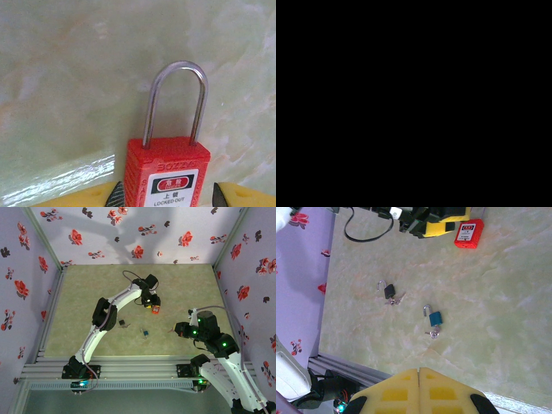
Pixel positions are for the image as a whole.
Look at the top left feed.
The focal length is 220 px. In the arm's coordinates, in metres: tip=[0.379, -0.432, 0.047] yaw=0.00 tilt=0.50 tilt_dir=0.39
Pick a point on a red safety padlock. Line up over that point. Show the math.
Red safety padlock: pixel (166, 192)
Going straight down, the gripper lands at: (161, 170)
Gap right in the image ≈ 0.003 m
Gap up in the image ≈ -0.014 m
Image right, in the arm's axes = (cos(yaw), sin(yaw)) = (cos(0.00), sin(0.00)) = (1.000, 0.000)
Image up, in the arm's axes = (-sin(yaw), cos(yaw)) = (0.000, 1.000)
Move = gap right * image right + gap up * image up = 0.003 * (1.000, 0.000) + (-0.014) * (0.000, 1.000) = (0.003, -0.014) m
Target = tip + move = (0.379, -0.432) + (0.003, -0.014) = (0.382, -0.446) m
Distance to move = sqrt(0.003^2 + (-0.014)^2) = 0.014 m
Lined up before moving (within 0.02 m)? 0.014 < 0.02, so yes
